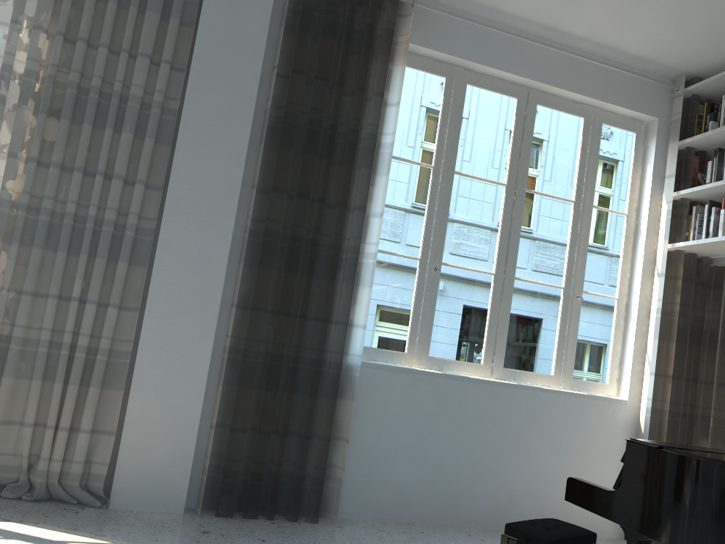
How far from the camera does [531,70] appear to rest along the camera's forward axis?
171 inches

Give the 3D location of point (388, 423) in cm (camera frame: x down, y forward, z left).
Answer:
(91, 388, -16)

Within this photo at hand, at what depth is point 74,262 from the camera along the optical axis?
133 inches

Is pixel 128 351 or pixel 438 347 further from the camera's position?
pixel 438 347

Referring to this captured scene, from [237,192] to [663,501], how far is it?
99.7 inches

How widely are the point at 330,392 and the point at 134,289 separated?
120cm

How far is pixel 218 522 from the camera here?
334 centimetres

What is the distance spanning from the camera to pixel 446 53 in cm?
416

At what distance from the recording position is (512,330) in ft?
14.1

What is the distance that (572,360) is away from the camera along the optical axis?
14.4 ft

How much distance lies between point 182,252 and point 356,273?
3.20 feet

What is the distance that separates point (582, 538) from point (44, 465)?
2557 millimetres

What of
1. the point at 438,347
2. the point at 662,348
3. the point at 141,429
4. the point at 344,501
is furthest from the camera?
the point at 662,348

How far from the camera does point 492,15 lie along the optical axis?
4.22m

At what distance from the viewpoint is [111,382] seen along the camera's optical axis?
3375 millimetres

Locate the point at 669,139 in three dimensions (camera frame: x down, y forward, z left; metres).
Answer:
(-0.93, 4.57, -2.16)

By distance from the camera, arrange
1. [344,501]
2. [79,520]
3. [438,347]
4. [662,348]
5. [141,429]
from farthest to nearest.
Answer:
[662,348] → [438,347] → [344,501] → [141,429] → [79,520]

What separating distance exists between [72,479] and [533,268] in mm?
3017

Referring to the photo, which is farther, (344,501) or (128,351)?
(344,501)

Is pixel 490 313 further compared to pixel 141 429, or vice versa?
pixel 490 313

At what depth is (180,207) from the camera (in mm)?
3493

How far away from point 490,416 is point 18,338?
8.92 feet

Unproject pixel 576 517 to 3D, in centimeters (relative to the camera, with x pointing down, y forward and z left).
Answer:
(161, 421, -140)
